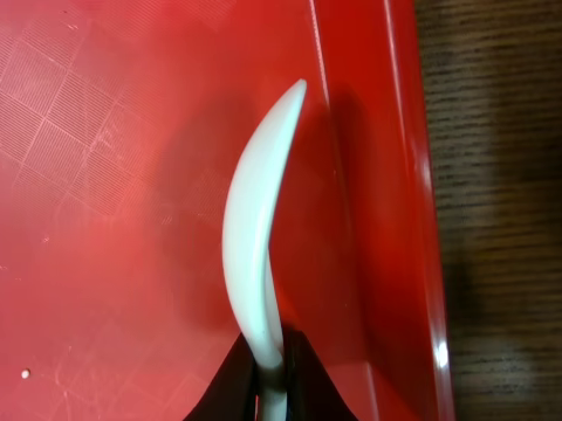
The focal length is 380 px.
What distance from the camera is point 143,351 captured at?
99mm

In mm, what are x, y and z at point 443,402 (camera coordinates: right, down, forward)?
(35, 42, 83)

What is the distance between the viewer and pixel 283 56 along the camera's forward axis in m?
0.084

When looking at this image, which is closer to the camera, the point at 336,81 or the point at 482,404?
the point at 336,81

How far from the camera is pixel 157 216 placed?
0.299ft

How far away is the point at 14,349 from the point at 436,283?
0.109 metres

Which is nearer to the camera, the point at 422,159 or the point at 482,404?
the point at 422,159

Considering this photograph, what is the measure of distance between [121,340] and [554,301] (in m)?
0.111

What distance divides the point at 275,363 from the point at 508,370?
64 millimetres

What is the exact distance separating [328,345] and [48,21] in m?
0.101

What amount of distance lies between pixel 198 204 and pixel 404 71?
53 millimetres

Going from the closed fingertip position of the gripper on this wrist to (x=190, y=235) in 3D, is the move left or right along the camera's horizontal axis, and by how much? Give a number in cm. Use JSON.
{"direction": "left", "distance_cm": 1.9}

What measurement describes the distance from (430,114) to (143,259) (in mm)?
76

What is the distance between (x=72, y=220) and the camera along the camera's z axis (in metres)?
0.092

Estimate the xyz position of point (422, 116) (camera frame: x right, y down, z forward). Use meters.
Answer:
(0.026, -0.017, 0.071)

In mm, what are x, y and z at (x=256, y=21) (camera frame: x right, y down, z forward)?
(-5, -41, 83)

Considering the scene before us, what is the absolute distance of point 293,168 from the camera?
89mm

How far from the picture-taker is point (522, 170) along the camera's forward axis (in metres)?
0.089

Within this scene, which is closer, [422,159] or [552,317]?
[422,159]

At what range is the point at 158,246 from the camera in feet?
0.304

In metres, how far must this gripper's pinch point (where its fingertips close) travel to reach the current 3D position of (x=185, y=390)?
0.027

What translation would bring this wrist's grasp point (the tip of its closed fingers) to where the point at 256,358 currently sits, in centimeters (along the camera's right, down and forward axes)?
(-0.2, -0.3, -1.3)

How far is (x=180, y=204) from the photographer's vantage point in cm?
9.0

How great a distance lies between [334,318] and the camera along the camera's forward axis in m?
0.096
